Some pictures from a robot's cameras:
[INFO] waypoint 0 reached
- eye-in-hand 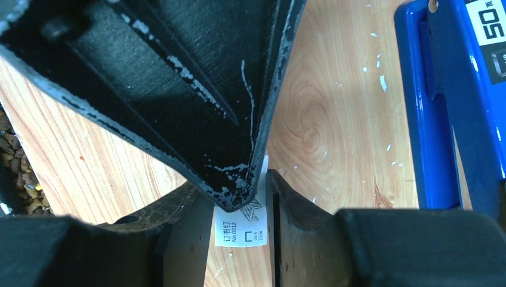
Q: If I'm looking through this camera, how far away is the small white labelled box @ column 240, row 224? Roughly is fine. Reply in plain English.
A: Depth: 6 inches.
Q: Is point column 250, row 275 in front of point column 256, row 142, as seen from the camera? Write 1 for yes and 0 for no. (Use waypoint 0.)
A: 0
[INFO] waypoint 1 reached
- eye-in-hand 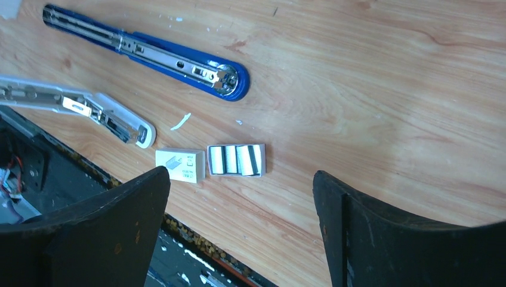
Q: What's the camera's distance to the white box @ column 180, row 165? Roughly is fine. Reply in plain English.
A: That's 10 inches.
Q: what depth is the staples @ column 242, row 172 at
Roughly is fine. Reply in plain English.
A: About 9 inches from the camera.
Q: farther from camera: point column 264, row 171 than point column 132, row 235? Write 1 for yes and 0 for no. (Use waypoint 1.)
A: 1
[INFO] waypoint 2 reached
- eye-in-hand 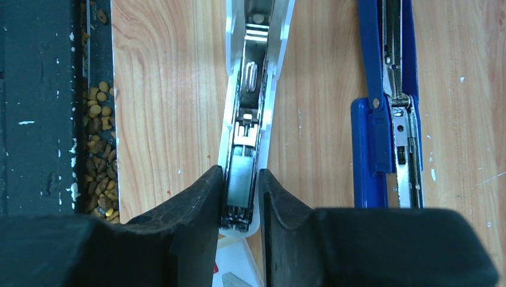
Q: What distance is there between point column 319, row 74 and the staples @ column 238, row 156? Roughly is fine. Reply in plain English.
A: It's about 3 inches.
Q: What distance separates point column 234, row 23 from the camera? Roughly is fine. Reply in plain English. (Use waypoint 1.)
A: Roughly 9 inches from the viewpoint.
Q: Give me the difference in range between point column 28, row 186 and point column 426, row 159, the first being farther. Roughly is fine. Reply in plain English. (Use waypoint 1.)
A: It's 9 inches deeper.
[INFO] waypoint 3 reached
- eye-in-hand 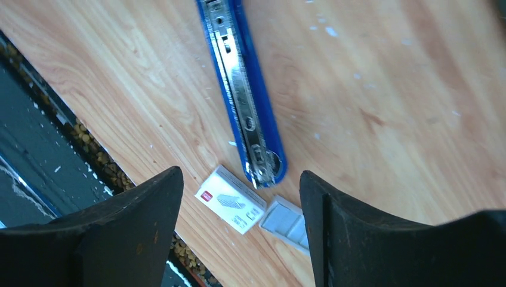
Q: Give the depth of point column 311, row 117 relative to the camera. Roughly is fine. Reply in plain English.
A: Close to 8 inches.
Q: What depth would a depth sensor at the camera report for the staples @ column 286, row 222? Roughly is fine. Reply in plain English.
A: It's 9 inches away.
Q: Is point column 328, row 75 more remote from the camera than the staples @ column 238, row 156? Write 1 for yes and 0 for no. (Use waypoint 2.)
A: 1
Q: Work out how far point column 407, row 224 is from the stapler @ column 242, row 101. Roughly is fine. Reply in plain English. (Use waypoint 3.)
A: Somewhere around 5 inches.
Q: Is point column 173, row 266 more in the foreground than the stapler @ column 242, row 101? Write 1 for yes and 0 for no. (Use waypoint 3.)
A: 0
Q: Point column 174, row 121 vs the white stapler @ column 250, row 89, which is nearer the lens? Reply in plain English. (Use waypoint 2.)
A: The white stapler @ column 250, row 89 is closer.
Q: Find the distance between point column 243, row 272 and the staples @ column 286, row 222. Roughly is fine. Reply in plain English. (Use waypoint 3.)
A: Around 3 inches.
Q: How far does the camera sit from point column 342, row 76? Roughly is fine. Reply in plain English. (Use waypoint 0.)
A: It's 6 inches away.
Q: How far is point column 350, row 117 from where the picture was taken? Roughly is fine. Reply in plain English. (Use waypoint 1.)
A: Its depth is about 8 inches.
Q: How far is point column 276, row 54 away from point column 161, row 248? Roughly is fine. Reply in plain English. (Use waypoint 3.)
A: Around 6 inches.
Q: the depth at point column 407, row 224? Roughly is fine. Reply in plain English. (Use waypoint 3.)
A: Around 3 inches.
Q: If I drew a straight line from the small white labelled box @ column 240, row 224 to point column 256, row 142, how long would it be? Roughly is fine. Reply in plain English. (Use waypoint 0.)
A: roughly 3 inches
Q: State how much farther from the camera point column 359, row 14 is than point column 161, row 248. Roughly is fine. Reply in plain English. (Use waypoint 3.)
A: 3 inches.
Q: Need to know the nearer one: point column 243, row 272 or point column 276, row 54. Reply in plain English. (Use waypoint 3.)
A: Point column 276, row 54 is the nearer one.
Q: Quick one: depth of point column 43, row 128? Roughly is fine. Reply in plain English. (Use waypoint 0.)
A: Somewhere near 6 inches.
